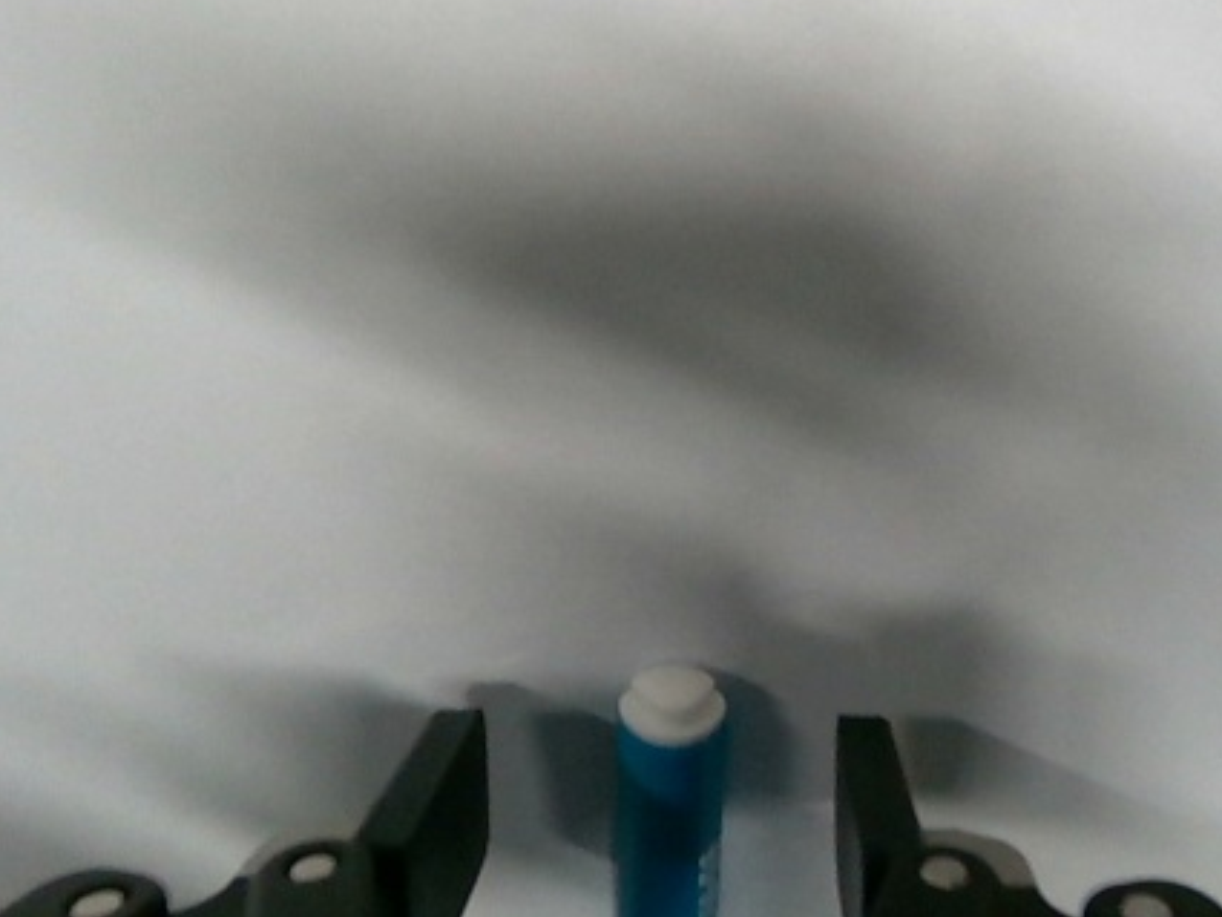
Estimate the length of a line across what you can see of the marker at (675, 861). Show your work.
True size ≈ 1.5 cm
Edges: (615, 859), (719, 863)
Apparent size = √((719 − 615)² + (863 − 859)²) = 104 px
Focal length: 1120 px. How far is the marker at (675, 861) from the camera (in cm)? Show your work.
Distance = focal length × true size ÷ apparent size = 1120 × 1.5 ÷ 104 = 16.2 cm
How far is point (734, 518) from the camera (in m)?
0.158
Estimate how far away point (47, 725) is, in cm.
17.0
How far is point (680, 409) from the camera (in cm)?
15.5
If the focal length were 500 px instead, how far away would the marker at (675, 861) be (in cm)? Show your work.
Distance = focal length × true size ÷ apparent size = 500 × 1.5 ÷ 104 = 7.2 cm
